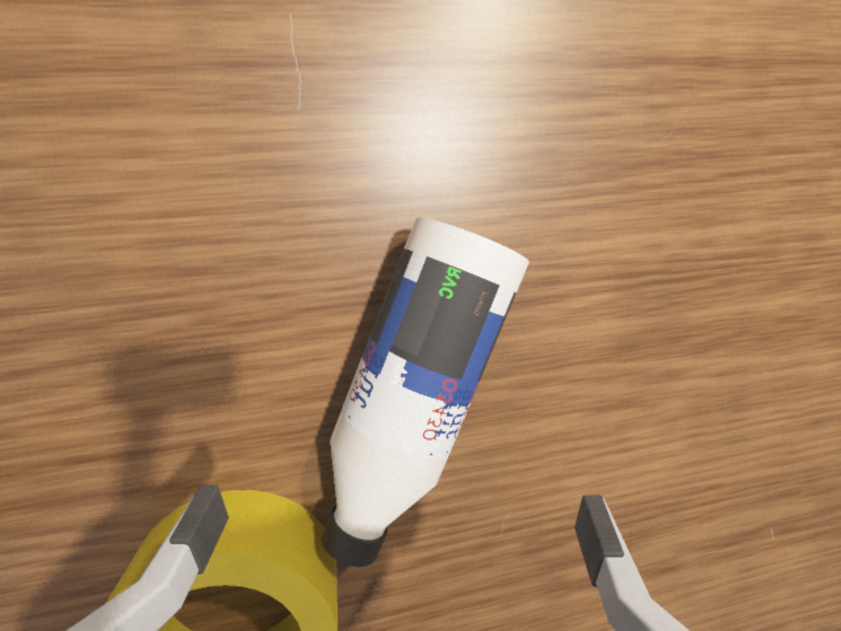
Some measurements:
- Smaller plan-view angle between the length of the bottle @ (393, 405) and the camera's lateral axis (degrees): 68
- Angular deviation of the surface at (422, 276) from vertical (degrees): 44
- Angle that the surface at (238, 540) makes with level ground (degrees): 90
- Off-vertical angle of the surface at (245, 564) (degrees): 90
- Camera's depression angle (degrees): 75
